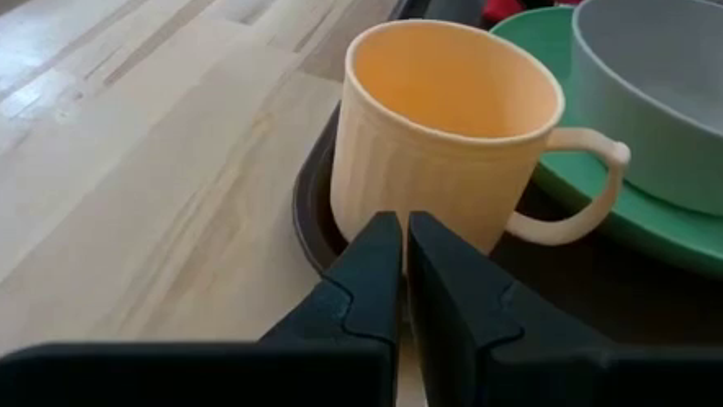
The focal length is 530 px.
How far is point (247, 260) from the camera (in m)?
0.24
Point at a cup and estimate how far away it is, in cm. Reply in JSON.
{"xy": [452, 97], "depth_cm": 25.2}
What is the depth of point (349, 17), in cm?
43.8
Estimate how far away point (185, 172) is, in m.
0.28
